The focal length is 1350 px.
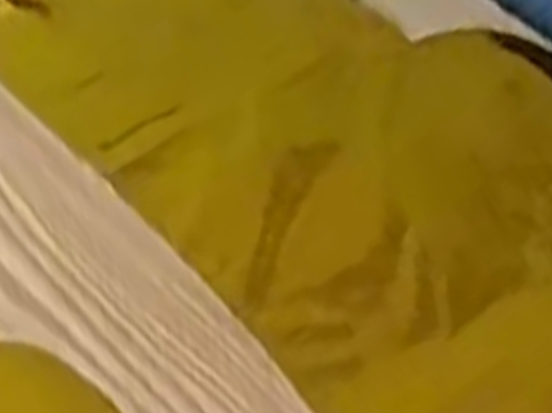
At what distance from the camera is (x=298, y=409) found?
0.43m

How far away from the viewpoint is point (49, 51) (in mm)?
545

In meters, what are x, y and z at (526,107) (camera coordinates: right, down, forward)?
(0.100, -0.040, 0.548)

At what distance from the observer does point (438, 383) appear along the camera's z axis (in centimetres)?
45.7

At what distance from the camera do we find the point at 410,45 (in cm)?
55.3

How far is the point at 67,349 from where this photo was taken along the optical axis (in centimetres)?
43.4

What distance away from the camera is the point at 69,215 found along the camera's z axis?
0.47 m

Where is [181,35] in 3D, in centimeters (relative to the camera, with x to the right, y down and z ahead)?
(-3.9, -7.2, 56.3)

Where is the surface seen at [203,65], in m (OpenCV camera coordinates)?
(-0.030, -0.059, 0.557)

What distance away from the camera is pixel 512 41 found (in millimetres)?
568

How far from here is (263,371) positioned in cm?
43.8

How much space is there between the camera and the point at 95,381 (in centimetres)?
42.6
